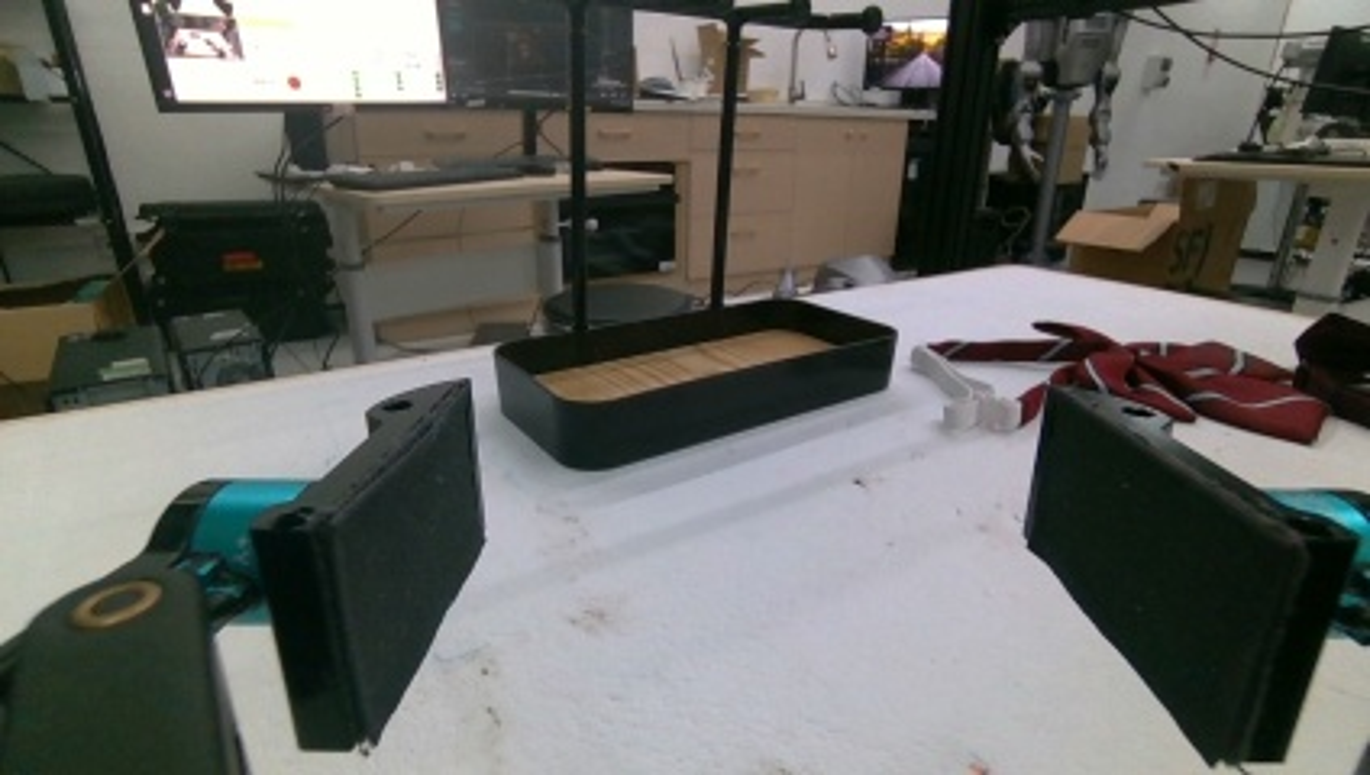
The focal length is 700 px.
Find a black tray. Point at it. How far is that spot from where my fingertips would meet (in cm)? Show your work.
Where the fingertips would meet: pixel (745, 433), depth ≈ 11.4 cm
Black tray: pixel (702, 385), depth ≈ 30.1 cm
Ahead = object depth - fingertip depth = 30.1 - 11.4 = 18.7 cm
Right of the fingertips ≈ -0.2 cm
Down from the fingertips ≈ -0.8 cm
Total distance = √(ahead² + right² + down²) = √(18.7² + (-0.2)² + (-0.8)²) = 18.7 cm
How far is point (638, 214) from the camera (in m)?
2.848
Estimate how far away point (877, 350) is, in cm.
36.2
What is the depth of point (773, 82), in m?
3.383
